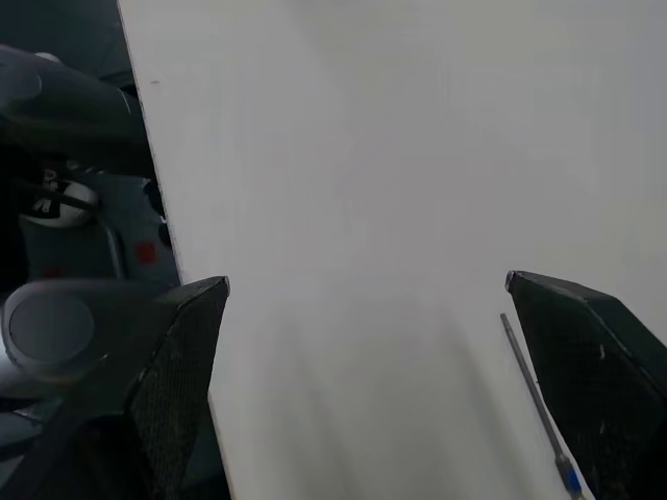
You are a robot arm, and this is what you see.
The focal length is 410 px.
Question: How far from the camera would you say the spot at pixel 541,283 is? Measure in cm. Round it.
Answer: 9 cm

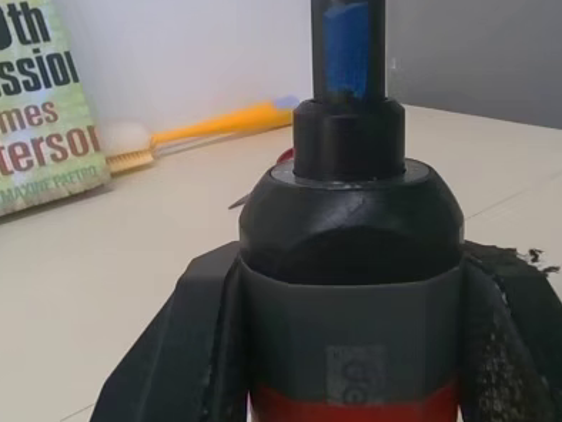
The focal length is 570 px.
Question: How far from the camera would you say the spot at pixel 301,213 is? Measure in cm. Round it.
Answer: 7 cm

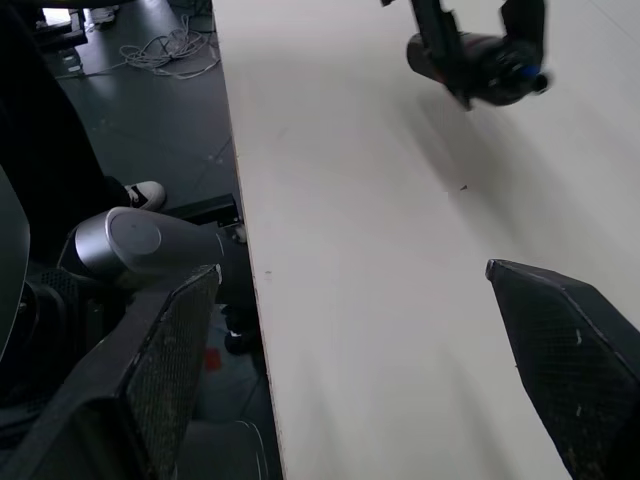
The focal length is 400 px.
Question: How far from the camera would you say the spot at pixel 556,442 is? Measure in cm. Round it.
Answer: 7 cm

